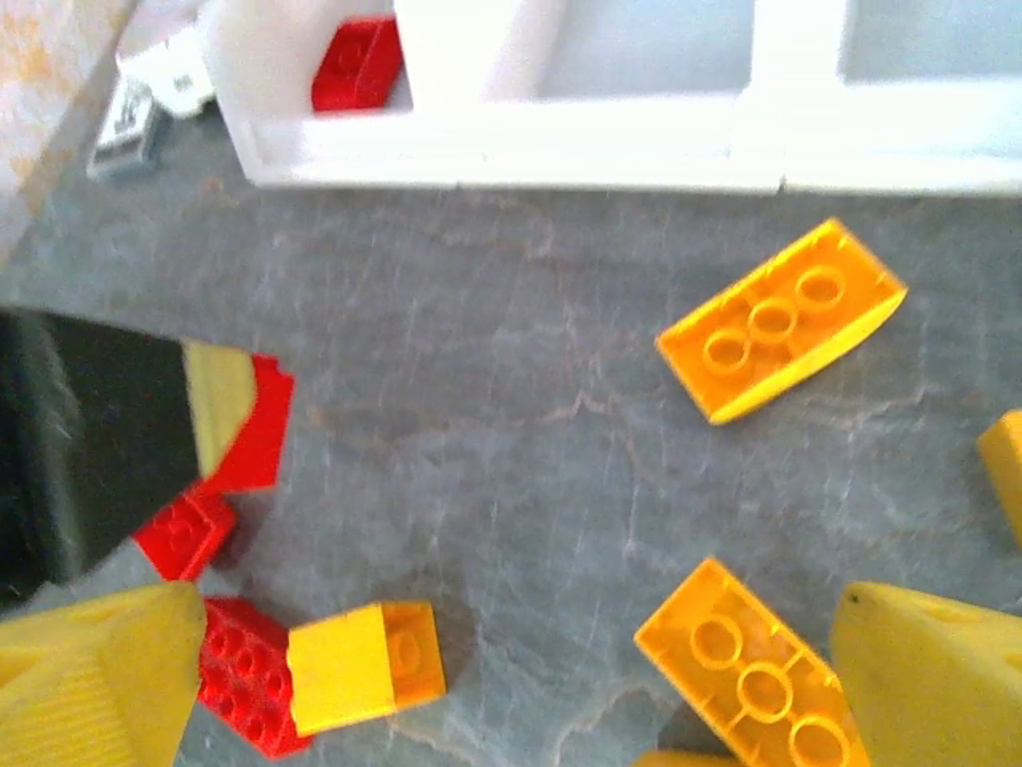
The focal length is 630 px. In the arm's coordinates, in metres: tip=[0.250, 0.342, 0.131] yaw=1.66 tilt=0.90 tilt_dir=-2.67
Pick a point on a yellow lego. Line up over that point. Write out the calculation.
Yellow lego: pixel (792, 315)
Where the gripper would land: (661, 613)
Error right in the image: about 0.046 m
Error up in the image: about 0.081 m
Image right, in the arm's axes = (cos(yaw), sin(yaw)) = (cos(1.66), sin(1.66)) = (-0.089, 0.996)
Image up, in the arm's axes = (-sin(yaw), cos(yaw)) = (-0.996, -0.089)
Move = error right * image right + error up * image up = 0.046 * (-0.089, 0.996) + 0.081 * (-0.996, -0.089) = (-0.085, 0.039) m
New position = tip + move = (0.250, 0.342) + (-0.085, 0.039) = (0.165, 0.381) m
Distance to move = sqrt((-0.085)^2 + 0.039^2) = 0.094 m
Lined up to begin with (within 0.02 m)? 0.094 >= 0.02, so no
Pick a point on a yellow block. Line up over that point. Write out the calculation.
Yellow block: pixel (368, 662)
Where the gripper would land: (661, 613)
Error right in the image: about -0.091 m
Error up in the image: about -0.014 m
Image right, in the arm's axes = (cos(yaw), sin(yaw)) = (cos(1.66), sin(1.66)) = (-0.089, 0.996)
Image up, in the arm's axes = (-sin(yaw), cos(yaw)) = (-0.996, -0.089)
Move = error right * image right + error up * image up = -0.091 * (-0.089, 0.996) + (-0.014) * (-0.996, -0.089) = (0.022, -0.089) m
New position = tip + move = (0.250, 0.342) + (0.022, -0.089) = (0.272, 0.253) m
Distance to move = sqrt(0.022^2 + (-0.089)^2) = 0.092 m
Lined up to begin with (within 0.02 m)? 0.092 >= 0.02, so no
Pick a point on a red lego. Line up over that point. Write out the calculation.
Red lego: pixel (360, 67)
Where the gripper would land: (661, 613)
Error right in the image: about -0.122 m
Error up in the image: about 0.246 m
Image right, in the arm's axes = (cos(yaw), sin(yaw)) = (cos(1.66), sin(1.66)) = (-0.089, 0.996)
Image up, in the arm's axes = (-sin(yaw), cos(yaw)) = (-0.996, -0.089)
Move = error right * image right + error up * image up = -0.122 * (-0.089, 0.996) + 0.246 * (-0.996, -0.089) = (-0.234, -0.143) m
New position = tip + move = (0.250, 0.342) + (-0.234, -0.143) = (0.016, 0.199) m
Distance to move = sqrt((-0.234)^2 + (-0.143)^2) = 0.274 m
Lined up to begin with (within 0.02 m)? 0.274 >= 0.02, so no
